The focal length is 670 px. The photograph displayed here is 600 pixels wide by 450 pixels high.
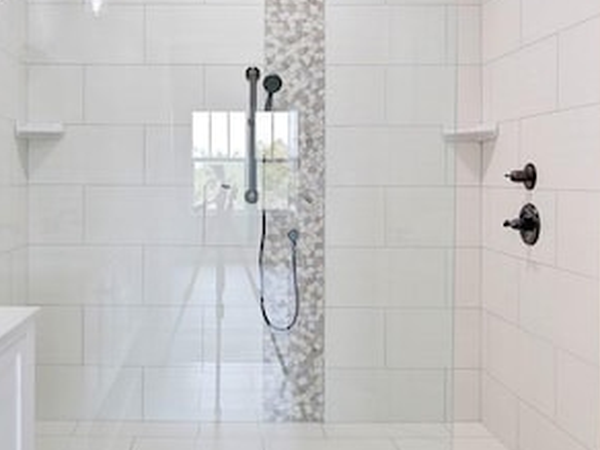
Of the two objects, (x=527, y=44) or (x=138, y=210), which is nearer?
(x=138, y=210)

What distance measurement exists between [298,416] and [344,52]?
1.20 m

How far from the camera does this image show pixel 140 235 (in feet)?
6.75

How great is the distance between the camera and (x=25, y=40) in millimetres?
1966

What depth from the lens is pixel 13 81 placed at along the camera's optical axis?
1.98 meters

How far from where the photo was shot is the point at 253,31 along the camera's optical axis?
79.9 inches

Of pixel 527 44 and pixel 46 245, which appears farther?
pixel 527 44

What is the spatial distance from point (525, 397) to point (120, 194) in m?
1.80

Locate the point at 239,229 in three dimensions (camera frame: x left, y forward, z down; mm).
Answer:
(197, 2112, 11)

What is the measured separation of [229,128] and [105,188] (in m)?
0.43

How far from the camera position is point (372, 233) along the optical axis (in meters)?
2.15

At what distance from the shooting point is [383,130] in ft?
6.94

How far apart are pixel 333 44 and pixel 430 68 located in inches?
12.1

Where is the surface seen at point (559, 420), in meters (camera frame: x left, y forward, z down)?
(-0.90, 2.55, 0.68)

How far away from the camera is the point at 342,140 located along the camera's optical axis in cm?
210

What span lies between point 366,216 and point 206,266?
0.53 meters

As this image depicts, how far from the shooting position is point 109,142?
2007mm

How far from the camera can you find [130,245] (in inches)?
81.1

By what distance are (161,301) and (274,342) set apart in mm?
448

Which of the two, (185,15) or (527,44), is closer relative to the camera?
(185,15)

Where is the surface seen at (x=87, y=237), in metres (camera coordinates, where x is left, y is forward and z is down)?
(0.67, 2.05, 0.04)
